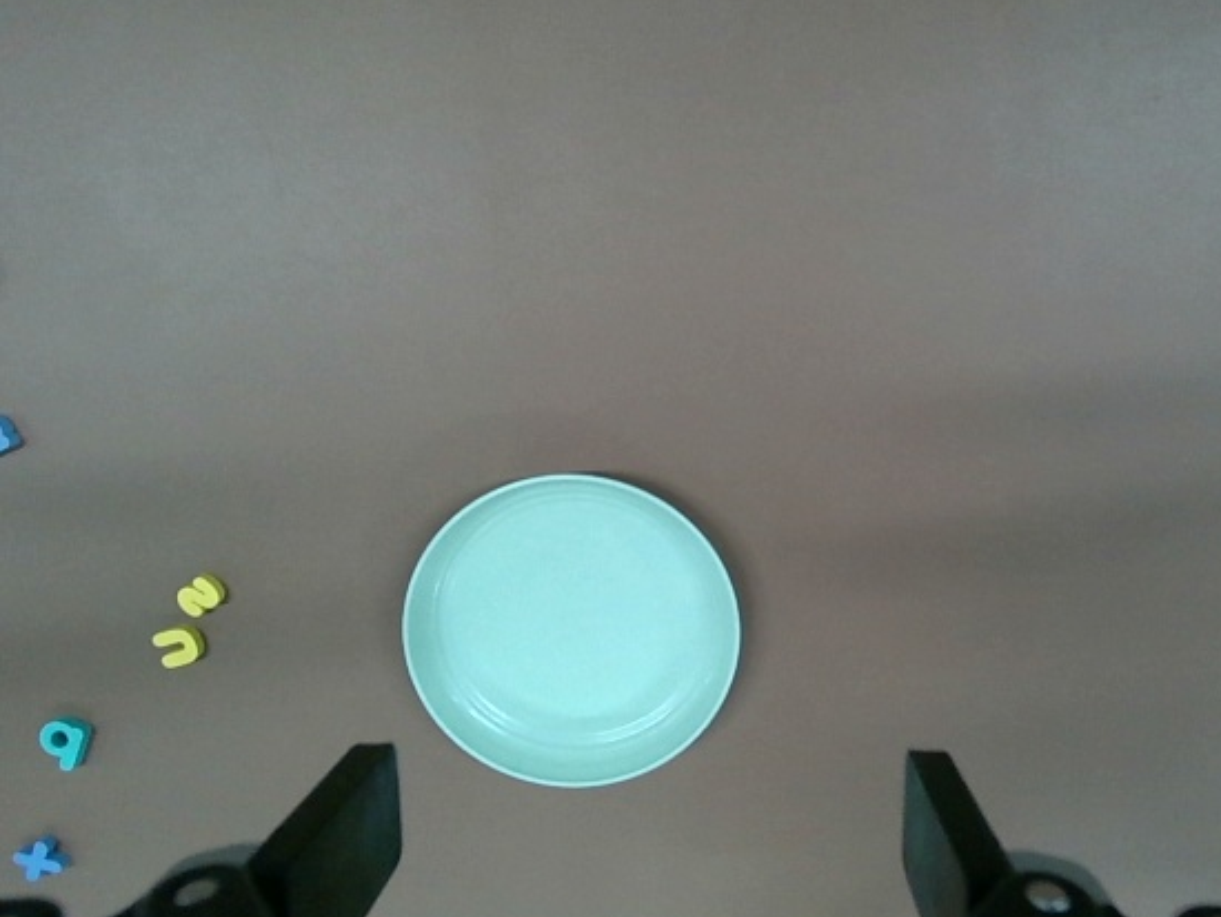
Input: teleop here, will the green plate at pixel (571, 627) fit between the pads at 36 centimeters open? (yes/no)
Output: Yes
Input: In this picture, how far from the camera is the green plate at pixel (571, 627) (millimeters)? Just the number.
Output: 530
